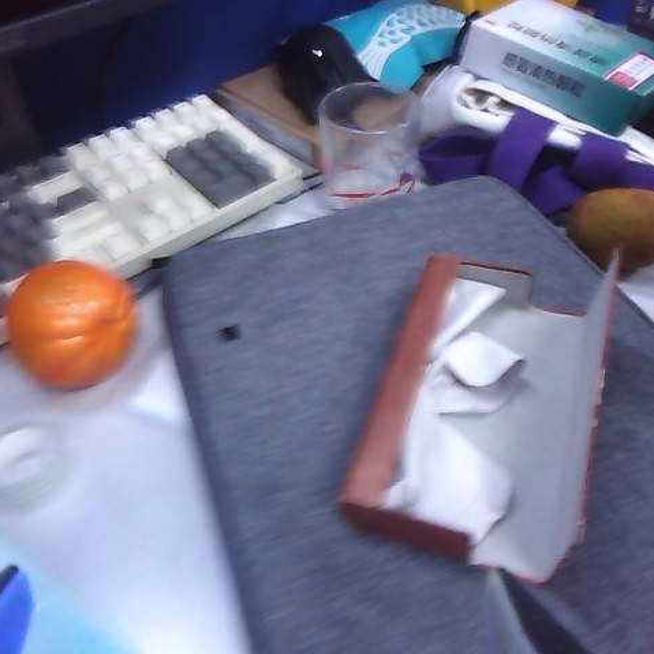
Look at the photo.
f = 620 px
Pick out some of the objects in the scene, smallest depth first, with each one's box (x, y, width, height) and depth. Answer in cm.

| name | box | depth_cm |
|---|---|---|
| white tissue paper | [384, 386, 128, 157] | 29.7 |
| open cardboard box | [339, 255, 278, 328] | 31.7 |
| white tissue paper | [429, 332, 97, 83] | 32.8 |
| orange fruit | [4, 261, 134, 128] | 35.4 |
| white tissue paper | [431, 279, 76, 80] | 35.8 |
| clear glass cup | [318, 82, 103, 127] | 46.2 |
| computer mouse | [277, 25, 96, 98] | 56.0 |

